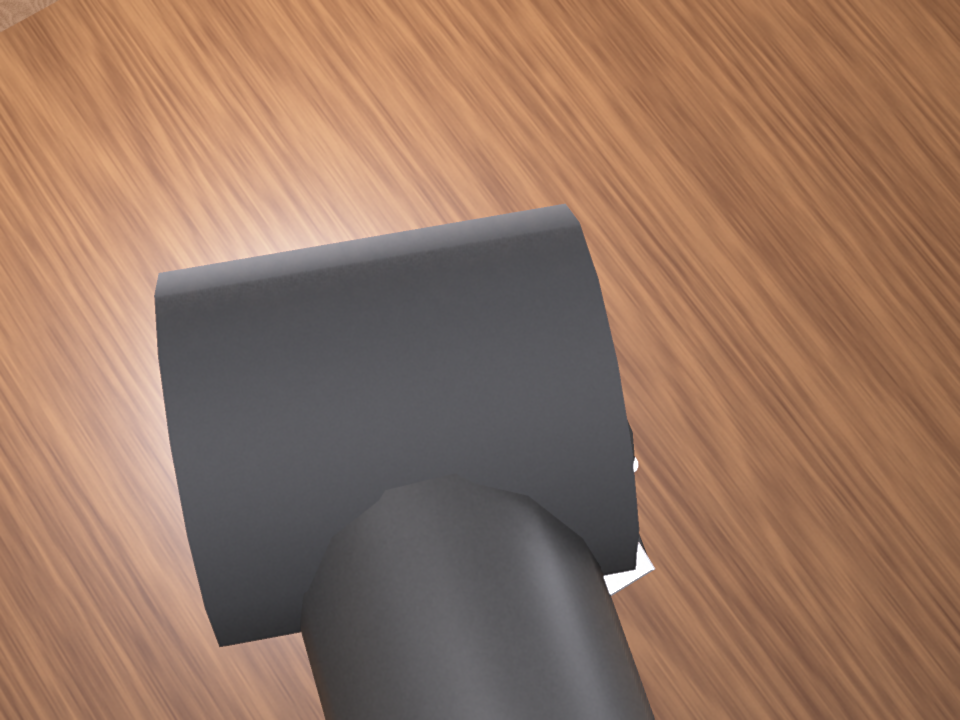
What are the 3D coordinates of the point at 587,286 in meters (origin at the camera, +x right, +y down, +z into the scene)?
(0.016, -0.011, 0.272)

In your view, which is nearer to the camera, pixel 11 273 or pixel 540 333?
pixel 540 333

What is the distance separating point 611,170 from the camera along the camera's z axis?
0.913 metres

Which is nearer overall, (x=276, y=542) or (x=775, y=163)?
(x=276, y=542)

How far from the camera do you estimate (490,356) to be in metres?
0.268

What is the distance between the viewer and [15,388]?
870mm

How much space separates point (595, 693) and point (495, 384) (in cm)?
4.7

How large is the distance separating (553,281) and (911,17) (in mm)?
724

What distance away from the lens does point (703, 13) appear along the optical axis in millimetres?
946

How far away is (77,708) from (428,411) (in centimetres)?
59.4

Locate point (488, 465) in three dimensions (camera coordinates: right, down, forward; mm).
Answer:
(1, 15, 268)

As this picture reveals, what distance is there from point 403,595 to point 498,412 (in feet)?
0.099

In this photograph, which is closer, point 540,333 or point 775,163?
point 540,333

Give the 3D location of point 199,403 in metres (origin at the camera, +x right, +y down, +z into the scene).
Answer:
(-0.041, 0.006, 0.266)

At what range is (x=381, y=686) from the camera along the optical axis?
0.258 m

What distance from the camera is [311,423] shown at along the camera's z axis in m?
0.265

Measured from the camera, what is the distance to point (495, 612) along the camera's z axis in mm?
258

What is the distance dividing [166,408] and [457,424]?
4.2 centimetres

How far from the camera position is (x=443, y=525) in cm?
26.4

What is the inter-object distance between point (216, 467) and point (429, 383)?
0.109 feet

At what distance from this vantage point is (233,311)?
0.899 feet
